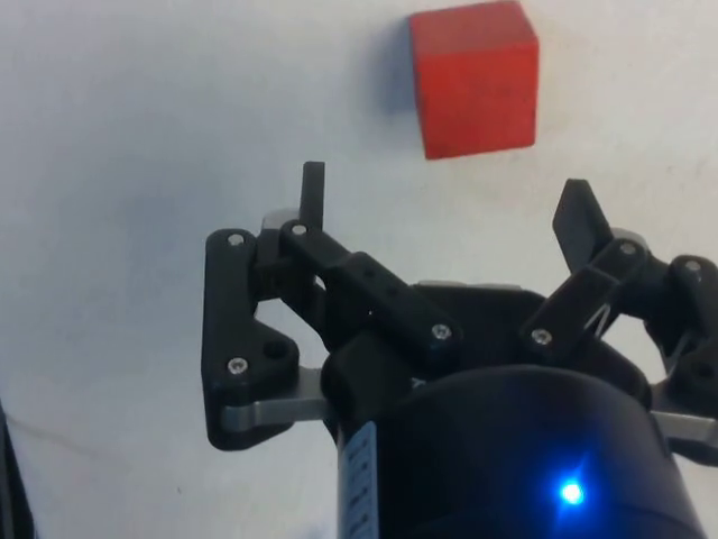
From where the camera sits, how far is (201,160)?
1.222 ft

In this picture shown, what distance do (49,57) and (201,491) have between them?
370mm

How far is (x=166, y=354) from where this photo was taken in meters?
0.47

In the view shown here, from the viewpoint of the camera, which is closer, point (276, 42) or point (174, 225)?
point (276, 42)

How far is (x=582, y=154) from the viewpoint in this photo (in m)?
0.38

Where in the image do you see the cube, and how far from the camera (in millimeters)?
(472, 78), 285 millimeters

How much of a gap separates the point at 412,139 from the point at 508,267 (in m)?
0.11

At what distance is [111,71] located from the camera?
339mm

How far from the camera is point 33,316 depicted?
44.3cm

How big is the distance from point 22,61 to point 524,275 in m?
0.30

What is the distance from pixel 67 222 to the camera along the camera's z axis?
0.40 meters

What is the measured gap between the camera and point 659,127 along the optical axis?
14.40 inches

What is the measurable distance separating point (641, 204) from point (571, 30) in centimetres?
11.9

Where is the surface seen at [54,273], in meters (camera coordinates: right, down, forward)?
(-0.188, -0.005, 0.421)

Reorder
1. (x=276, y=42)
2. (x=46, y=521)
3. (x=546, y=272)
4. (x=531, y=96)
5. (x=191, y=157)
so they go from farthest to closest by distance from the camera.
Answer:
1. (x=46, y=521)
2. (x=546, y=272)
3. (x=191, y=157)
4. (x=276, y=42)
5. (x=531, y=96)

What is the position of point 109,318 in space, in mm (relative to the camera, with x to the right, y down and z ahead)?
(-164, 24, 446)

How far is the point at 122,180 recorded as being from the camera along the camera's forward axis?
38.0 cm

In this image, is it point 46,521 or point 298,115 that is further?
point 46,521
